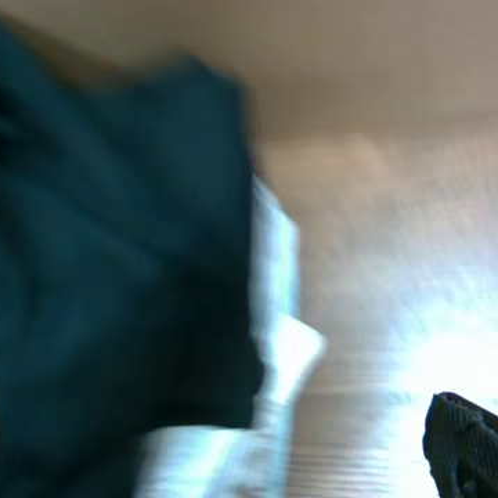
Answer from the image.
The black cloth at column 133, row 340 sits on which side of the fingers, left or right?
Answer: left
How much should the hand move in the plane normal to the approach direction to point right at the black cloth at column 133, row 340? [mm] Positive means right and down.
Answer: [-39, 67]
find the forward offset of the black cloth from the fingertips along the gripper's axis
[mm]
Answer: 111
